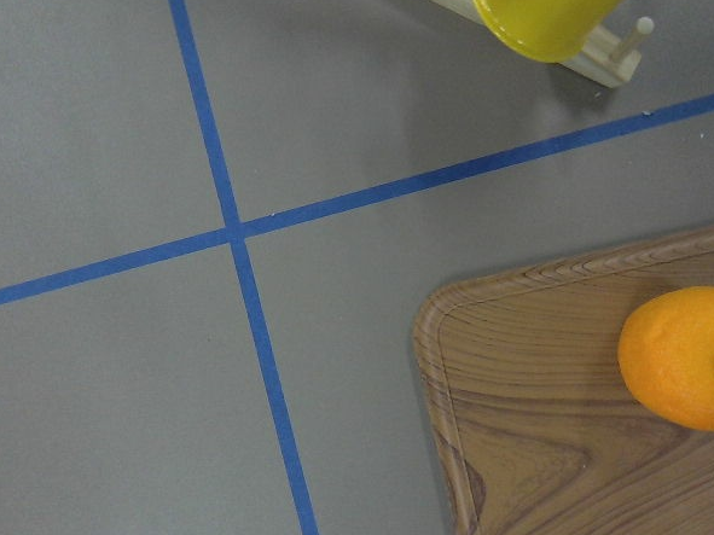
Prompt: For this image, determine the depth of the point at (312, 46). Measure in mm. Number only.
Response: 359

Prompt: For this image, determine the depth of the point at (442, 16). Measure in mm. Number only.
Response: 353

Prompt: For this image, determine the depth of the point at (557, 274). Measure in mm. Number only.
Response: 331

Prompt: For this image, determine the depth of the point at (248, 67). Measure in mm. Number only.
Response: 361

